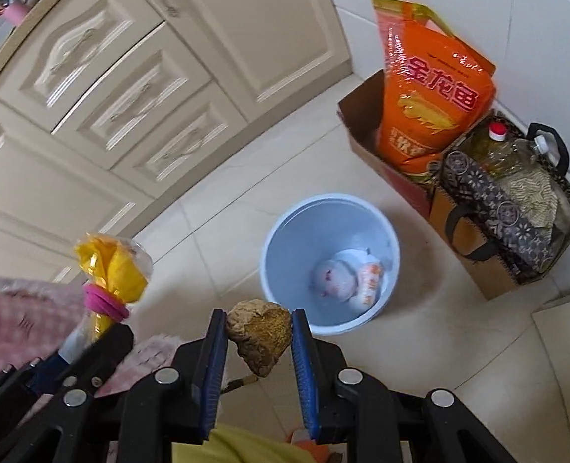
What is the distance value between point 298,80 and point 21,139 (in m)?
0.82

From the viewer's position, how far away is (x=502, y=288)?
509 millimetres

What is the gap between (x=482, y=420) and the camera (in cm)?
50.7

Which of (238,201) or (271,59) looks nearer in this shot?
(271,59)

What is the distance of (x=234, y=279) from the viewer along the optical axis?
863mm

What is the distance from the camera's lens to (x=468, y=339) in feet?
1.96

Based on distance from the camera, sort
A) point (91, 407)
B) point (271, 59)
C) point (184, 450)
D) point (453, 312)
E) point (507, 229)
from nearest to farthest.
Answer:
point (91, 407), point (184, 450), point (507, 229), point (453, 312), point (271, 59)

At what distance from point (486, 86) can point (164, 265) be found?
3.363 ft

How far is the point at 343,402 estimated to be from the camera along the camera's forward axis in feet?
0.24

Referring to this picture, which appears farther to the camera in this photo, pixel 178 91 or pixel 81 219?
pixel 81 219

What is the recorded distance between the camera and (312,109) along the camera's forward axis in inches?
38.64

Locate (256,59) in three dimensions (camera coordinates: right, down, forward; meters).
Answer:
(-0.071, -0.479, 0.756)

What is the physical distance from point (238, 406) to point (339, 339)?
0.33 metres

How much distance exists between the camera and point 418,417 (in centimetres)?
6.6

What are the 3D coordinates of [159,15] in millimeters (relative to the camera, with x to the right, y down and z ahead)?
(-272, -499, 528)

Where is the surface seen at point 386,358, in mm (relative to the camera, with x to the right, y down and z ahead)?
(246, 297, 654)

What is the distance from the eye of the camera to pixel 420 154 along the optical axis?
632 millimetres

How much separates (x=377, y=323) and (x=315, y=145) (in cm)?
55.4

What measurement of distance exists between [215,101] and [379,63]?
1.608 feet

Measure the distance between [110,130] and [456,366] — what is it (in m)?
1.05

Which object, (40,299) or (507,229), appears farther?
(507,229)

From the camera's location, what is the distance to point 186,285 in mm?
915

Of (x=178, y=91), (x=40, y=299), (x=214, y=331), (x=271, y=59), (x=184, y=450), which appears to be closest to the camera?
(x=214, y=331)
